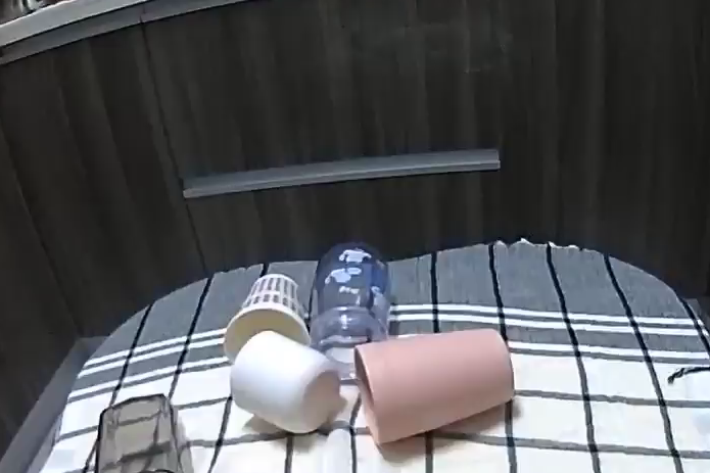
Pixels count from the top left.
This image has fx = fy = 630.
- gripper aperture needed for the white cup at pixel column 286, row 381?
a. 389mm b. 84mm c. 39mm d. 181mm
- b. 84mm
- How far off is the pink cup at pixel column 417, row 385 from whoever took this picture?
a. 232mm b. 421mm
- b. 421mm
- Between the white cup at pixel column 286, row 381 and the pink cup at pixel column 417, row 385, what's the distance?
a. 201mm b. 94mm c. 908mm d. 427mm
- b. 94mm
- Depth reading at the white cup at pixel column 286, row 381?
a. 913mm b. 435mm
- b. 435mm
